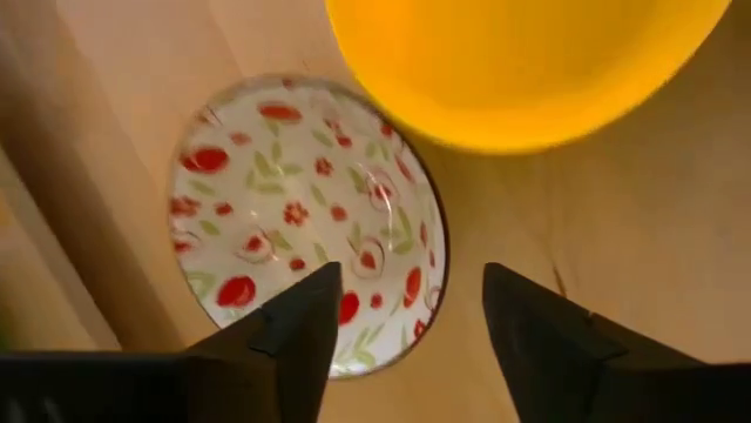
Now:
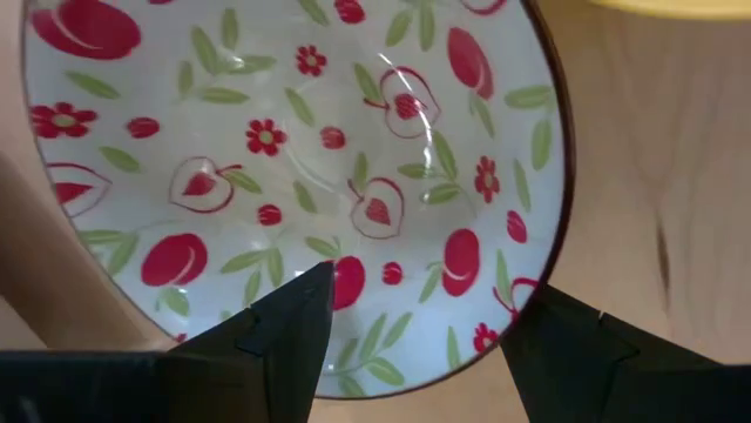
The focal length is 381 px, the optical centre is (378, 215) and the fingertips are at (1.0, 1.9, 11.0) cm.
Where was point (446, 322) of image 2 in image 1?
[401, 324]
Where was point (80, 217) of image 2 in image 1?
[186, 263]
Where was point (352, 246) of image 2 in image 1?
[351, 284]
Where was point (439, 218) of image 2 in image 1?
[405, 262]
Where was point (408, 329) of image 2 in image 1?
[382, 332]
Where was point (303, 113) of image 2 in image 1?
[319, 198]
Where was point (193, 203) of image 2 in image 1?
[248, 256]
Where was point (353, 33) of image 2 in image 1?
[346, 151]
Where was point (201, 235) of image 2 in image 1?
[252, 277]
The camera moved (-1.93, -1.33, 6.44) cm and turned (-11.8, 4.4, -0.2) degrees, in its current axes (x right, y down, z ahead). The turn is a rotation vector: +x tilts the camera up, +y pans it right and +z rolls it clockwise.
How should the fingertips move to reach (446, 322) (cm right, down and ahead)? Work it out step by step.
Same point in image 1: (401, 324)
Lens distortion: small
With the camera's turn undone = (401, 324) rotated by (11.8, -4.4, 0.2) degrees = (371, 243)
Disparity in y = 243 - 322 = -79 px
Pixels from centre = 243 - 215 = 28 px
Depth = (focal length * move down - pixels from centre * move ahead) / disparity = (381 * (-1.33) - 28 * 6.44) / (-79) = (-506.73 - 180.32) / (-79) = -687.05 / (-79) = 8.7 cm
Right of the camera = (x - centre x) * depth / focal length = (446 - 378) * 8.7 / 381 = 1.6 cm
Down from the camera = (y - centre y) * depth / focal length = (322 - 215) * 8.7 / 381 = 2.4 cm
Offset = (right, down, depth) - fingertips = (1.6, 2.4, 8.7) - (1.0, 1.9, 11.0) = (0.6, 0.5, -2.3) cm
Between the fingers? yes
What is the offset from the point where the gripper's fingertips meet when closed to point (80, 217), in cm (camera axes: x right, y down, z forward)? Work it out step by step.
Same point in image 1: (186, 263)
Lens distortion: small
With the camera's turn undone = (186, 263) rotated by (11.8, -4.4, 0.2) degrees = (149, 184)
Disparity in x = 149 - 80 = 69 px
Pixels from centre = 149 - 378 = -229 px
Depth = (focal length * move right - pixels from centre * move ahead) / disparity = (381 * (-1.93) - (-229) * 6.44) / 69 = (-735.33 - (-1474.76)) / 69 = 739.43 / 69 = 10.7 cm
Right of the camera = (x - centre x) * depth / focal length = (80 - 378) * 10.7 / 381 = -8.4 cm
Down from the camera = (y - centre y) * depth / focal length = (217 - 215) * 10.7 / 381 = 0.1 cm
Offset = (right, down, depth) - fingertips = (-8.4, 0.1, 10.7) - (1.0, 1.9, 11.0) = (-9.4, -1.8, -0.3) cm
Between the fingers? no
